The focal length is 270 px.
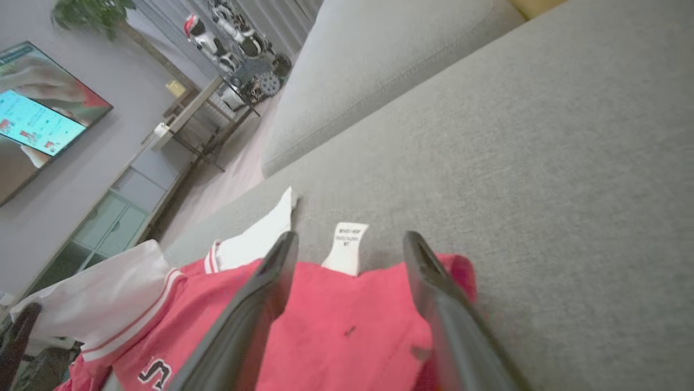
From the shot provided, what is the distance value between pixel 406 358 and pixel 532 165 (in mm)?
123

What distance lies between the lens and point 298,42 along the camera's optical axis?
3140 millimetres

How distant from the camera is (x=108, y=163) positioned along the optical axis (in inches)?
85.75

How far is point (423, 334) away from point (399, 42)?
0.499 m

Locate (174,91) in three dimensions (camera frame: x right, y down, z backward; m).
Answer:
(-1.716, -1.245, -2.608)

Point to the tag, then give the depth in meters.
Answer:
(347, 246), 0.159 meters

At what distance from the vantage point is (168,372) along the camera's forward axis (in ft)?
0.686

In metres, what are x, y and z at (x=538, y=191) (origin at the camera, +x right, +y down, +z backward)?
(0.097, -0.013, -0.134)

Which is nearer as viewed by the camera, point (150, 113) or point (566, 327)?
point (566, 327)

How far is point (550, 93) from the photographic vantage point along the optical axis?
0.166 m

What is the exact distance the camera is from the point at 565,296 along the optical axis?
105mm

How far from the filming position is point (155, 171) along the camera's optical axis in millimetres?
2163

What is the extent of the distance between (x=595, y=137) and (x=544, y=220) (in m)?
0.054

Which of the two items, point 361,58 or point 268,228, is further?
point 361,58

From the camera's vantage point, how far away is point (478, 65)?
0.790 ft

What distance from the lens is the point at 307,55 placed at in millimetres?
838

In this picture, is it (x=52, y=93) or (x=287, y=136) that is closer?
(x=287, y=136)

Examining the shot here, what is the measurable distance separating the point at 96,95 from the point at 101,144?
445 millimetres
